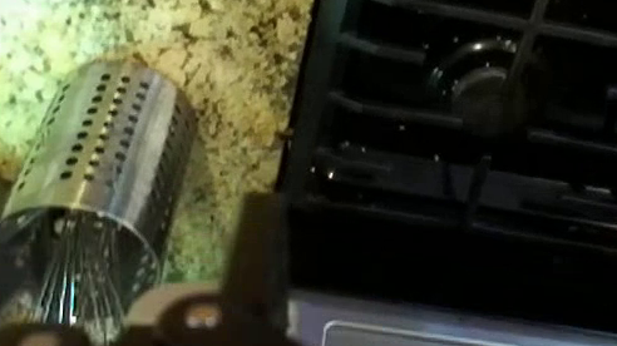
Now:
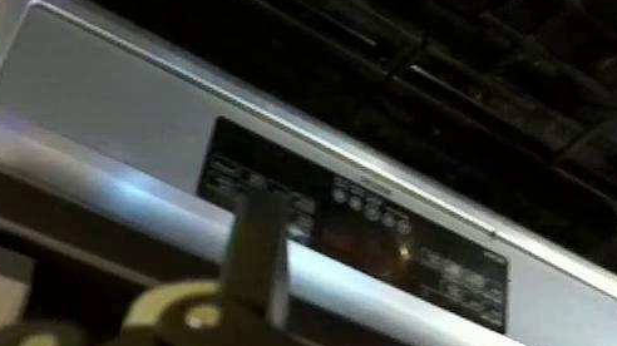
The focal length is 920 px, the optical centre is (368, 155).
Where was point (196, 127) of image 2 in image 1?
out of view
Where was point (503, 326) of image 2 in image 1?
out of view
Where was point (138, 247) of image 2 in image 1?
out of view
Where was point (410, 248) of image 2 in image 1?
out of view
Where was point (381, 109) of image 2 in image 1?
out of view
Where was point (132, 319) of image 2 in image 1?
on the gripper
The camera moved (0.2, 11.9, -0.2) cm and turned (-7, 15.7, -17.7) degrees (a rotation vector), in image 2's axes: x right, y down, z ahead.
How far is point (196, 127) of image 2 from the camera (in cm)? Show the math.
In image 1: out of view, so can't triangulate
Depth ≈ 75.1 cm
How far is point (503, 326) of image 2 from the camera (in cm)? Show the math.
In image 1: out of view, so can't triangulate
Depth ≈ 86.9 cm
